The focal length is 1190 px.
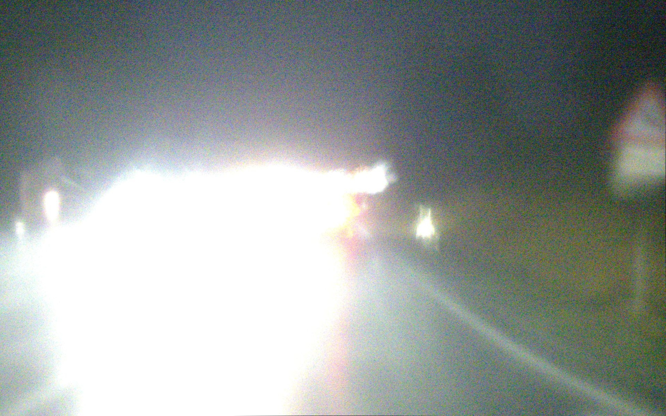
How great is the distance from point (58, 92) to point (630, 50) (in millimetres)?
25112

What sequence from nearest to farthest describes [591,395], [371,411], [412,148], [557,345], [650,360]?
[371,411] → [591,395] → [650,360] → [557,345] → [412,148]

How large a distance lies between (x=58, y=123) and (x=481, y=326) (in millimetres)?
24561

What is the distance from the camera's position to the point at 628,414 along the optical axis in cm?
836

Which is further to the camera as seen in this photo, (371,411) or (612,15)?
(612,15)

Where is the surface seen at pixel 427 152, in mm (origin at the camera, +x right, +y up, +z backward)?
(6275, 3303, -76951)

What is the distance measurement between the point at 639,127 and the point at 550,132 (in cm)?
101

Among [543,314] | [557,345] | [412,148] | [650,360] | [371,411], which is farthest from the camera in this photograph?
[412,148]

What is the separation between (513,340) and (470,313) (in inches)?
115

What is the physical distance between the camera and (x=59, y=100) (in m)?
35.9

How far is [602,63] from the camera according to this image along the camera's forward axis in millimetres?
13725

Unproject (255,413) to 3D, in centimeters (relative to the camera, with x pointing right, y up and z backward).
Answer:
(-52, -144, -822)

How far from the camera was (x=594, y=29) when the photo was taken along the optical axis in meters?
13.7

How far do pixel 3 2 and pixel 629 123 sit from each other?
4061 centimetres

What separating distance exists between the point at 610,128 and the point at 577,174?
2.14ft

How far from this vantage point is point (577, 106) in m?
13.8

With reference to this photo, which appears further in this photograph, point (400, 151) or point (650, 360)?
point (400, 151)

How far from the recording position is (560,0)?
13.6 metres

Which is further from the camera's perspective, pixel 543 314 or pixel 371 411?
pixel 543 314

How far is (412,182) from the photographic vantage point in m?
77.1

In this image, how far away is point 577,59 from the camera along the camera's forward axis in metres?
13.6

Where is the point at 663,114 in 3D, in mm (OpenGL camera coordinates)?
(3826, 1016, -13676)

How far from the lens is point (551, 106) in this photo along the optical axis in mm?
13728
